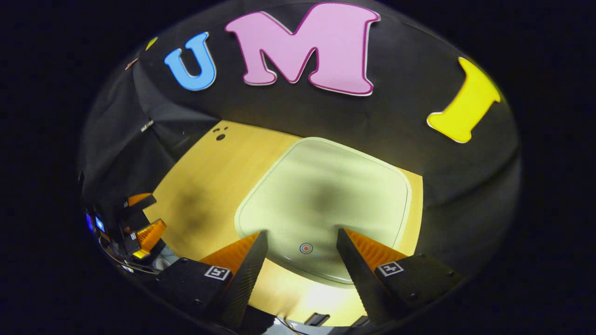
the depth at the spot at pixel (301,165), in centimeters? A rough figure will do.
21 centimeters

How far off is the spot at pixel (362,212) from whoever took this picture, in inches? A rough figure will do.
7 inches

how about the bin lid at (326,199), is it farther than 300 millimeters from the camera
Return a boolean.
false

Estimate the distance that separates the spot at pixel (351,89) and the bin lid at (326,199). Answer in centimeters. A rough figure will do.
27 centimeters

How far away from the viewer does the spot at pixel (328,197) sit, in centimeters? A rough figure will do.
18 centimeters

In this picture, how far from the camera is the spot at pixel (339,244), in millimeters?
136 millimeters

